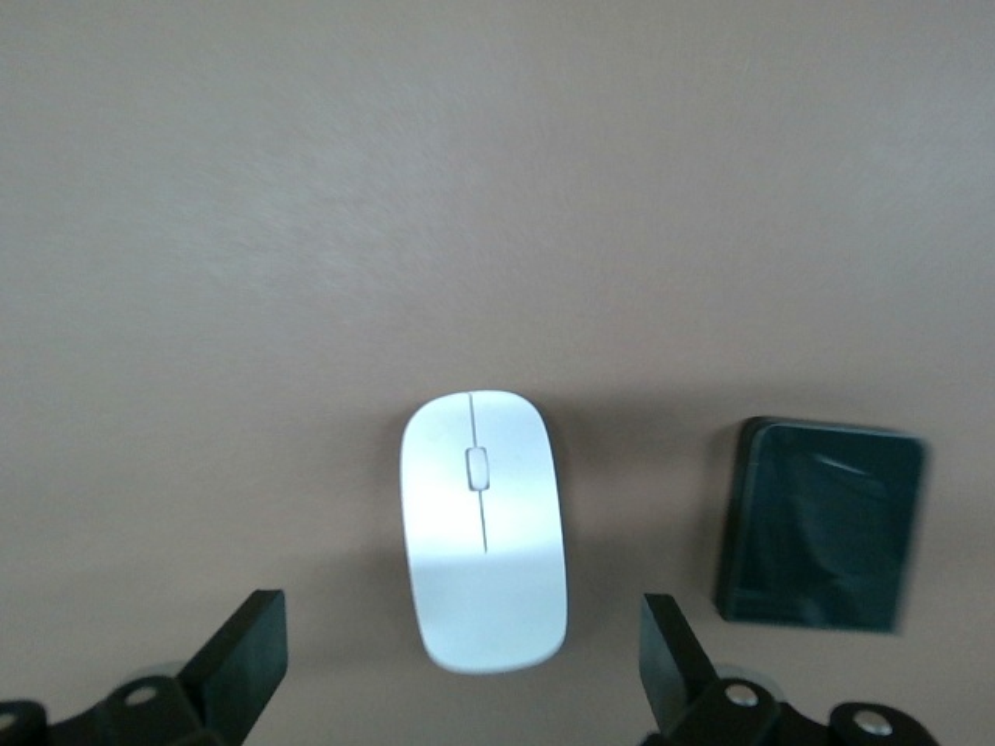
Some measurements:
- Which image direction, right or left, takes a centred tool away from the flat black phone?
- left
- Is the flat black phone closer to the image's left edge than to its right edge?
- no
